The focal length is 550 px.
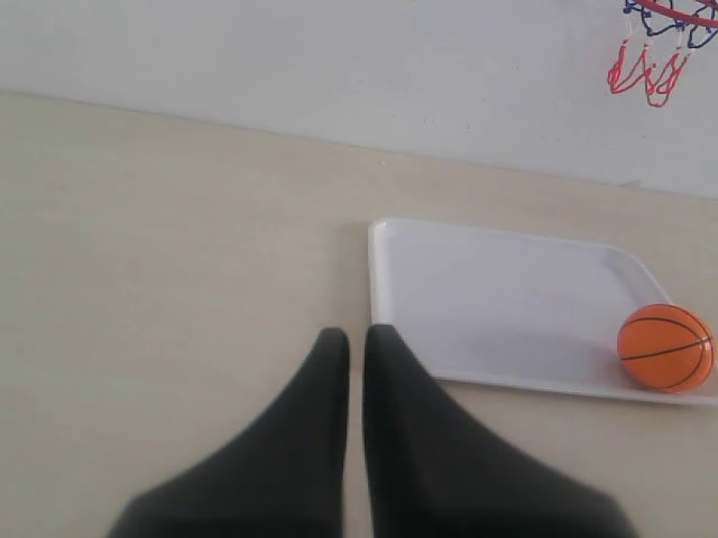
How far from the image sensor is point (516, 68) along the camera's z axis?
0.602 meters

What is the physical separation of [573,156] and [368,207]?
0.931ft

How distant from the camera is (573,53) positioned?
0.592 metres

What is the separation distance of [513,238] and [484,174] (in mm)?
143

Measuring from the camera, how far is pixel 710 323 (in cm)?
47.0

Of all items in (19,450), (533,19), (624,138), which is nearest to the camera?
(19,450)

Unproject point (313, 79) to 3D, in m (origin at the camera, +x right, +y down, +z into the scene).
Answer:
(-0.048, -0.183, 0.613)

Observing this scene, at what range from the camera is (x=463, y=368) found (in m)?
0.380

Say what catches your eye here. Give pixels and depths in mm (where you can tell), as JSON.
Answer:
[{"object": "hoop", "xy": [662, 46]}, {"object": "ball", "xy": [664, 349], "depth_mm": 381}]

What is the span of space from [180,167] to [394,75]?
24.9 centimetres

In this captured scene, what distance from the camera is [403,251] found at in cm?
49.1

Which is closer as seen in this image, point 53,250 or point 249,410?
point 249,410

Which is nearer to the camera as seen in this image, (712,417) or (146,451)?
(146,451)

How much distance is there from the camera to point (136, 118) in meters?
0.639

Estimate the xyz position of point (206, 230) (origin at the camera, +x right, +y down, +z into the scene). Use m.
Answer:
(-0.128, -0.012, 0.470)

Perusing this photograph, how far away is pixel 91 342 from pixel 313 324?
0.468 ft

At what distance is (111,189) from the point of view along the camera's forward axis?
1.644 ft

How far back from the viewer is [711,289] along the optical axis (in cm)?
51.5
